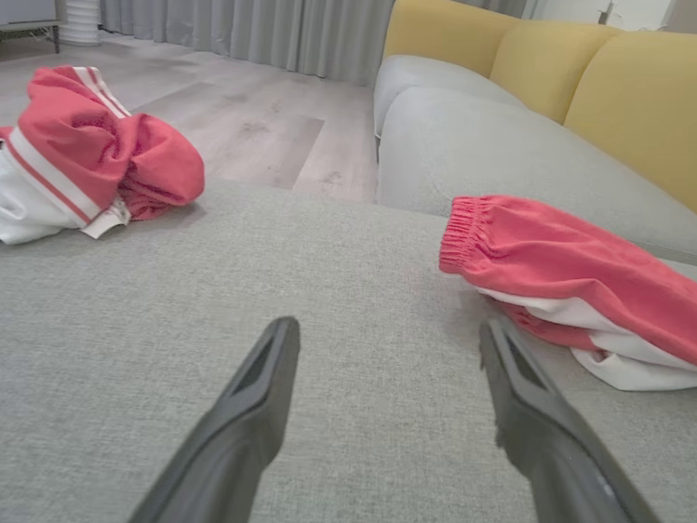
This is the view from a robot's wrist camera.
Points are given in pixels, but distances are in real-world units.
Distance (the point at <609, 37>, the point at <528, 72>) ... 56 cm
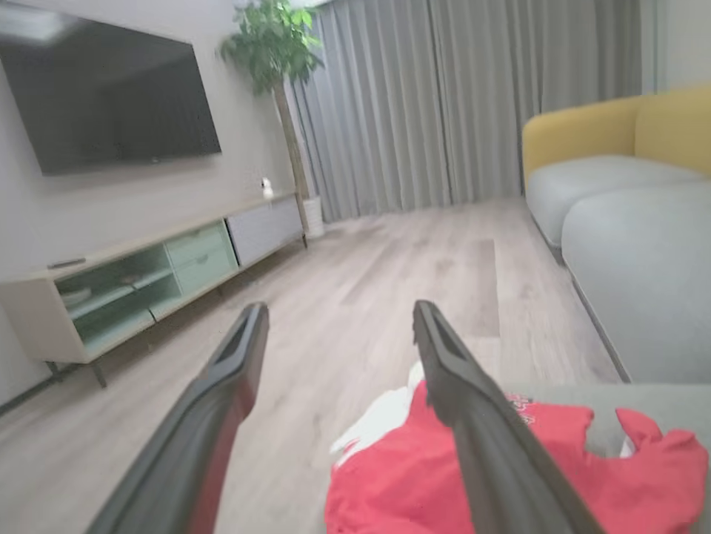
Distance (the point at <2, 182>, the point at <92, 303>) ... 64 cm
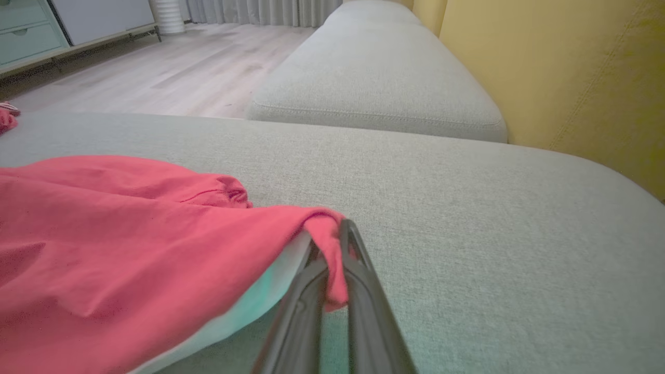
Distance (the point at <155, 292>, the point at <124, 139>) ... 27 cm
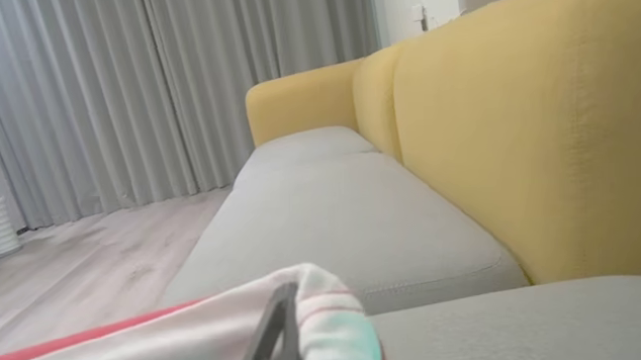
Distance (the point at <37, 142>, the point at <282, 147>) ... 253 cm
